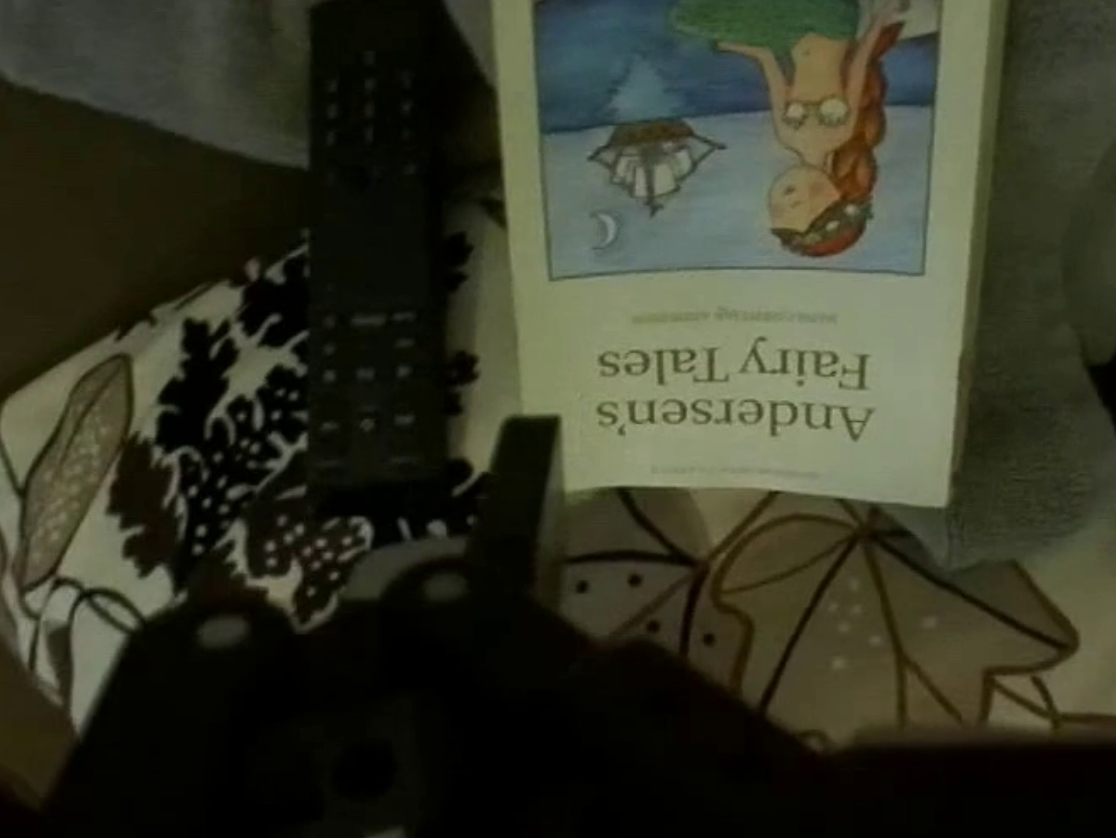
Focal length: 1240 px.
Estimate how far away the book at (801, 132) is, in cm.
31.0
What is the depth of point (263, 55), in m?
0.438
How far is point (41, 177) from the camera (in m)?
0.458
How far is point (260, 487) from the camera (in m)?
0.425
